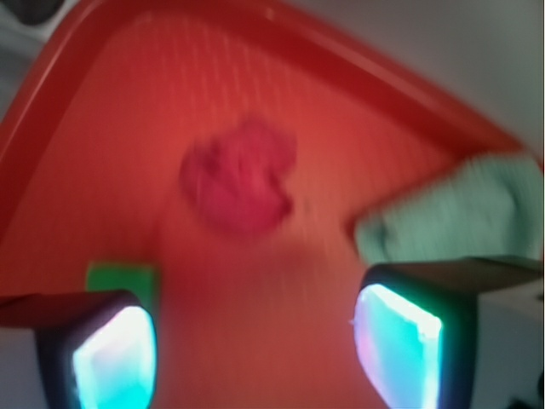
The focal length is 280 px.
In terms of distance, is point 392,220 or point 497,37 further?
point 497,37

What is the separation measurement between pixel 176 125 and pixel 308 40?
70mm

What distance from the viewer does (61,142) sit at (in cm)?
12.5

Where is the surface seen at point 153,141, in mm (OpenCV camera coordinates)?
(-48, -31, 126)

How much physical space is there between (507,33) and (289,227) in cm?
16.4

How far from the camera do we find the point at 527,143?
129mm

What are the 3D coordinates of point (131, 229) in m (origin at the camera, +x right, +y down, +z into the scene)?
(-0.056, 0.009, 0.123)

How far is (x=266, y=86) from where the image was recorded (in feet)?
0.42

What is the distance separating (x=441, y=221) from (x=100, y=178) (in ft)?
0.49

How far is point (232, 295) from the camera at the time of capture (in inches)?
4.85

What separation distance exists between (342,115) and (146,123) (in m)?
0.09

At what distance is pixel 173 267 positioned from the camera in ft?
0.40

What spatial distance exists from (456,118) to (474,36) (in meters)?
0.06

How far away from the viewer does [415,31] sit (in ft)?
0.43

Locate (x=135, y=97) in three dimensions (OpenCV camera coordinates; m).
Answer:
(-0.057, -0.051, 0.127)

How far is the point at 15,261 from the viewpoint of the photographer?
0.12 m

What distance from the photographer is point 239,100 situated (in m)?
0.13

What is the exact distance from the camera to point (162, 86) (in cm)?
12.8

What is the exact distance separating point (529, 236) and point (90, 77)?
0.22 m
